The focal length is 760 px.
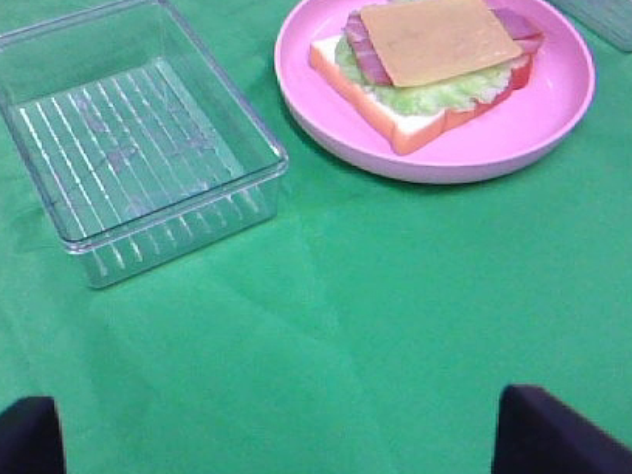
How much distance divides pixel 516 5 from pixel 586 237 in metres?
0.198

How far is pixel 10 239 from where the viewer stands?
0.448 meters

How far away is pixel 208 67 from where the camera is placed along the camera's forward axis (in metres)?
0.487

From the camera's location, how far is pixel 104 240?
15.39 inches

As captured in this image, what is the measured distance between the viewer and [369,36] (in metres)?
0.527

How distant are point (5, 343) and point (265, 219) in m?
0.162

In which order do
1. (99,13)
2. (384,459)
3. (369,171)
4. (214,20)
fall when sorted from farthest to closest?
1. (214,20)
2. (99,13)
3. (369,171)
4. (384,459)

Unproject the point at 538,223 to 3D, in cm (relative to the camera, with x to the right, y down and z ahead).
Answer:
(13.3, -0.8, 47.0)

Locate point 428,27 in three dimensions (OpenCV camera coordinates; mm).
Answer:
(77, -144, 533)

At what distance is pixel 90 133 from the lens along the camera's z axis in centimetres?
50.6

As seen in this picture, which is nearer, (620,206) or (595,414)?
(595,414)

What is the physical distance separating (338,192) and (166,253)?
116mm

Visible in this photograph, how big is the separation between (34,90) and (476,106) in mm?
300

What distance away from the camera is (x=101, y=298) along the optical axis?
42.3 cm

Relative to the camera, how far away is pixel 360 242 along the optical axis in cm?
45.5

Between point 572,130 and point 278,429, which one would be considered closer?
point 278,429

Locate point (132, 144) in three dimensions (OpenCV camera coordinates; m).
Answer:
(-0.122, -0.061, 0.501)

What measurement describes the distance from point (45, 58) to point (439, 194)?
0.913 ft

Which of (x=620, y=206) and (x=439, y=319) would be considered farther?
(x=620, y=206)

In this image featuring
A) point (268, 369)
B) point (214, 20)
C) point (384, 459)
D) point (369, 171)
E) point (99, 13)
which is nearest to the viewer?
point (384, 459)

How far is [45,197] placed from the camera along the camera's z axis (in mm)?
416

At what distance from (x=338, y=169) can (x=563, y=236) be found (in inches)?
5.56

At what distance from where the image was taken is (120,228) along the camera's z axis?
393mm
